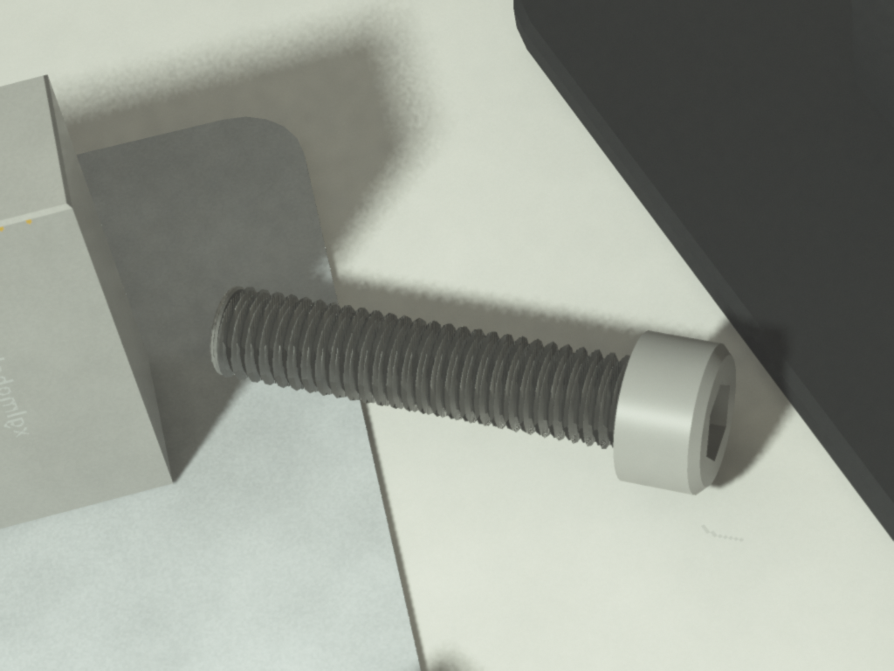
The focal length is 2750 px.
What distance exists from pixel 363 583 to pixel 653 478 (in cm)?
6.3

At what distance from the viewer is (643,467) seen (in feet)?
1.785

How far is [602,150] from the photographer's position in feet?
2.035

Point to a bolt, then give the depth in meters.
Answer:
(496, 380), 0.557 meters

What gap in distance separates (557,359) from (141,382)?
86 mm

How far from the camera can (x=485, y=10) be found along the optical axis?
2.155 feet

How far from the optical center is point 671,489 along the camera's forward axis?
549 millimetres

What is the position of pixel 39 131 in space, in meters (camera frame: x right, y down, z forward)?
(-0.077, -0.039, 0.522)

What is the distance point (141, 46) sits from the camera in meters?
0.665

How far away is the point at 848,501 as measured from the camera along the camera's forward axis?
555 mm

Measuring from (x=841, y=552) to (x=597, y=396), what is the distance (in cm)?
5.8

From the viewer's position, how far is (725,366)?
548mm

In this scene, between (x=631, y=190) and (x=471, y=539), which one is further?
(x=631, y=190)

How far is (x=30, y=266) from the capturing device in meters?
0.519

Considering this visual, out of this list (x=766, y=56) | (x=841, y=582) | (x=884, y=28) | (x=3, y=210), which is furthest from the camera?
(x=766, y=56)

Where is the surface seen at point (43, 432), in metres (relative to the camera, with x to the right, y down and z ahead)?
(-0.082, 0.020, 0.556)

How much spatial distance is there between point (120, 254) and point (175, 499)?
0.234 feet

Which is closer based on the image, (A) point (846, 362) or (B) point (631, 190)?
(A) point (846, 362)
